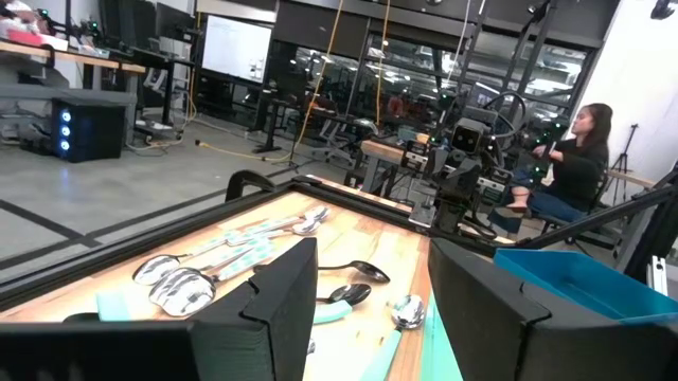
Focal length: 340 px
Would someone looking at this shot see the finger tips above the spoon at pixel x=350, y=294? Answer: yes
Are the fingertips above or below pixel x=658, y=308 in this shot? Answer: above
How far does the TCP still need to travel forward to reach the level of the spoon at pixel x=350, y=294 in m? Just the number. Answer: 0.260
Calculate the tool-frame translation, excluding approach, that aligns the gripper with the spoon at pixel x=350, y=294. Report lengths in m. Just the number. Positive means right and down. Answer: [-0.002, 0.207]
